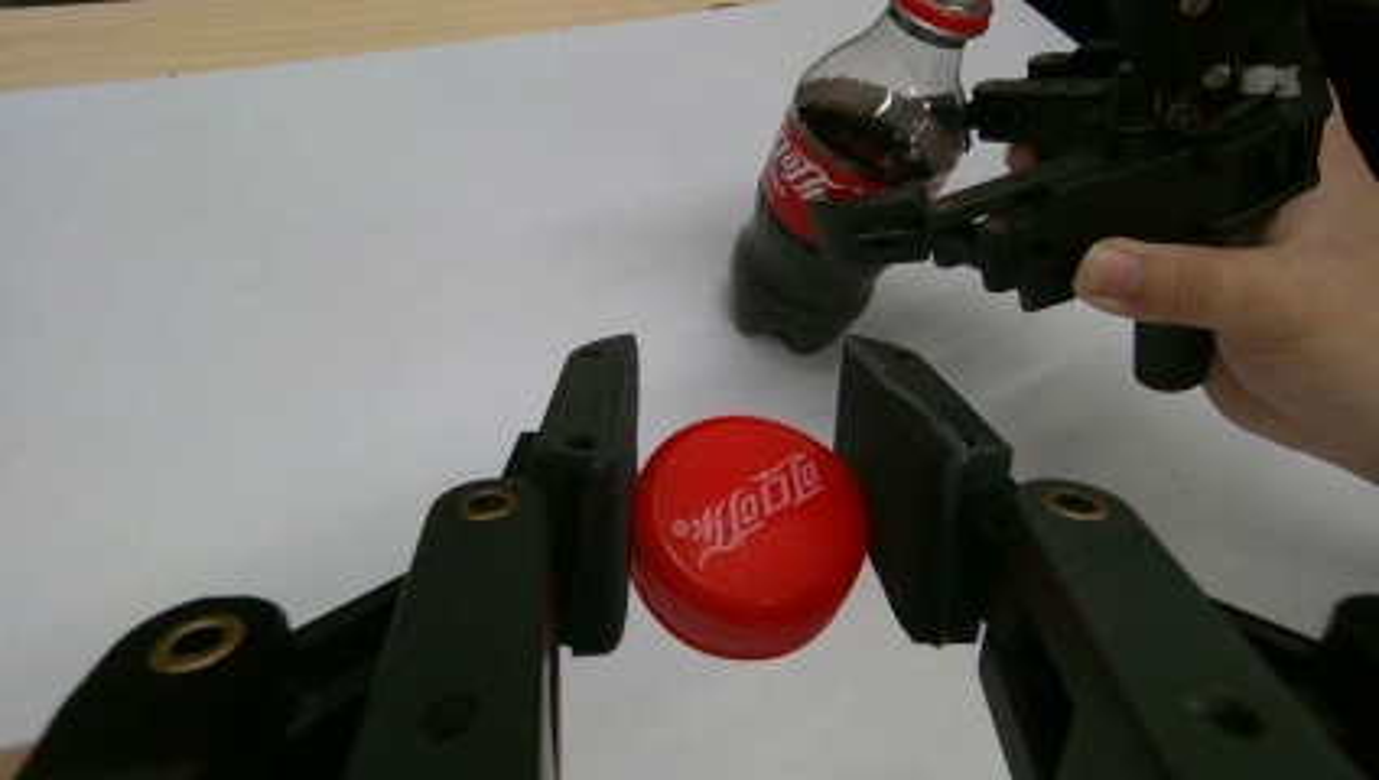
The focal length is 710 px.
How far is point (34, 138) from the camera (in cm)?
27.9
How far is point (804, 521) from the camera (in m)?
0.09
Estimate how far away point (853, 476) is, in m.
0.11
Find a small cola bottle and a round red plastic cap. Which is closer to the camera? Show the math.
Small cola bottle: pixel (873, 138), depth ≈ 23.3 cm
Round red plastic cap: pixel (749, 515), depth ≈ 9.2 cm
Comparison: 9.2 < 23.3
Answer: round red plastic cap
